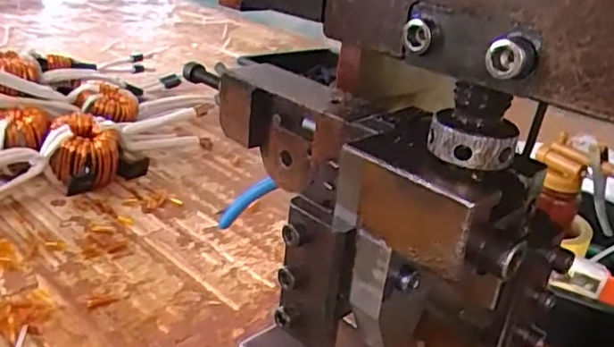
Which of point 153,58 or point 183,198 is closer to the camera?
point 183,198

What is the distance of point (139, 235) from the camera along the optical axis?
0.601 metres

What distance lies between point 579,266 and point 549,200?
3.59 inches

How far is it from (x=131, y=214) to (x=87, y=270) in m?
0.108

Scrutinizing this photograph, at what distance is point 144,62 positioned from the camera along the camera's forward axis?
1058mm

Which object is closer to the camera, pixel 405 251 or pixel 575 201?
pixel 405 251

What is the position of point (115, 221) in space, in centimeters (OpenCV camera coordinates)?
(-20.5, 5.1, 61.8)

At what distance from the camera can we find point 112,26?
1.352 metres

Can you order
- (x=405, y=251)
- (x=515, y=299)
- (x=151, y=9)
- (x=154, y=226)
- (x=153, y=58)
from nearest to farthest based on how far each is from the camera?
(x=405, y=251), (x=515, y=299), (x=154, y=226), (x=153, y=58), (x=151, y=9)

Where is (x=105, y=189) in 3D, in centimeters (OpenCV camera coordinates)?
(-23.4, 1.8, 67.0)

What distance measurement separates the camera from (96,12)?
54.71 inches

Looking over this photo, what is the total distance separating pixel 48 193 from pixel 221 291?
25.9 cm

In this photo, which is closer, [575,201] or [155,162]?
[575,201]

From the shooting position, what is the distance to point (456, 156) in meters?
0.186

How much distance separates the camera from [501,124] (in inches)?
7.64

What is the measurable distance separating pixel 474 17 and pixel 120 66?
929mm

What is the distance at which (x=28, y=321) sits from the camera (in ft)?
1.529

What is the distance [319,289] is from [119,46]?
3.858 ft

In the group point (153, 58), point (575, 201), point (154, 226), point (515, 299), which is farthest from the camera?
point (153, 58)

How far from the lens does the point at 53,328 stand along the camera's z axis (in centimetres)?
46.6

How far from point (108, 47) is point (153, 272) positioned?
2.842ft

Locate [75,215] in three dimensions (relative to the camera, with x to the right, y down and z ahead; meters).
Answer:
(-0.250, 0.045, 0.622)

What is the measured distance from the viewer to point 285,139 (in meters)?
0.288
